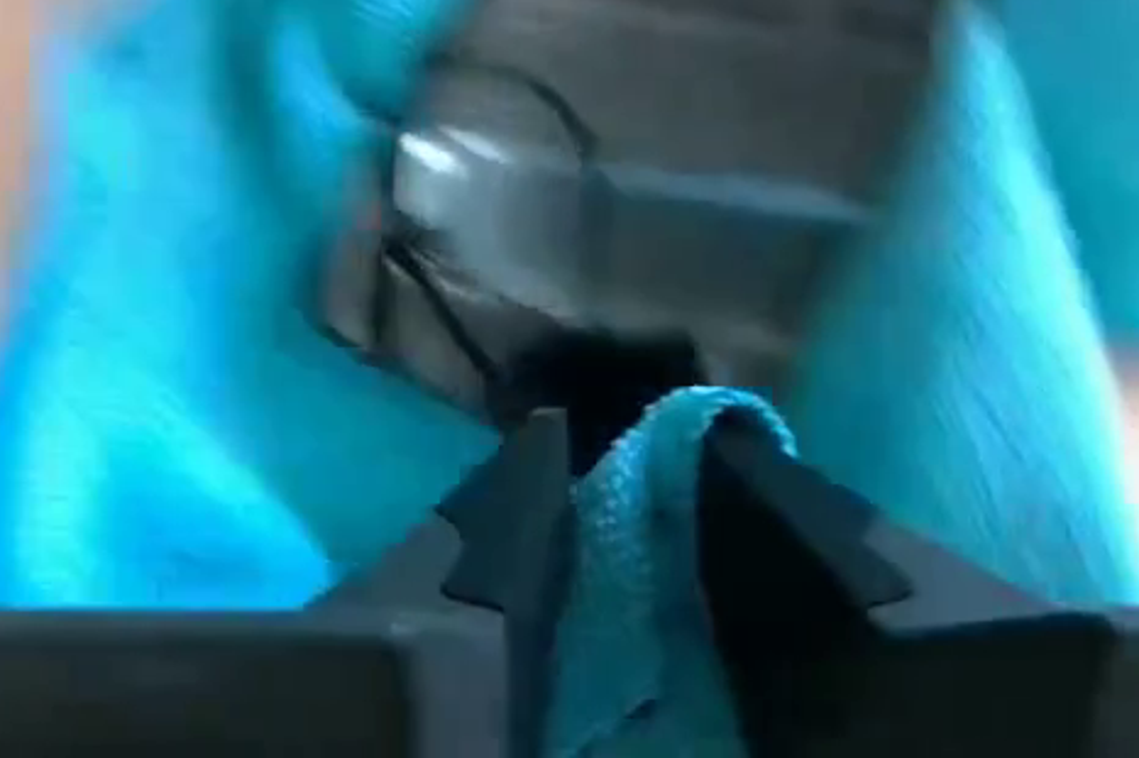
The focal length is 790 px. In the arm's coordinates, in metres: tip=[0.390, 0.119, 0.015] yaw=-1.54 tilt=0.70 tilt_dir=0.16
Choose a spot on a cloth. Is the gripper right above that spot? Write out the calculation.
Cloth: at (211, 463)
Spot straight below the gripper: (653, 449)
Gap right in the picture ≈ -0.070 m
Gap up in the picture ≈ 0.000 m
Picture right, in the arm's axes = (cos(yaw), sin(yaw)) = (cos(-1.54), sin(-1.54)) = (0.031, -1.000)
Picture up, in the arm's axes = (-sin(yaw), cos(yaw)) = (1.000, 0.031)
Move = gap right × picture right + gap up × picture up = -0.070 × (0.031, -1.000) + 0.000 × (1.000, 0.031) = (-0.002, 0.070) m
Target = tip + move = (0.390, 0.119) + (-0.002, 0.070) = (0.388, 0.189) m
Distance to move = √((-0.002)² + 0.070²) = 0.070 m
Lined up (within 0.02 m)? 0.070 ≥ 0.02, so no
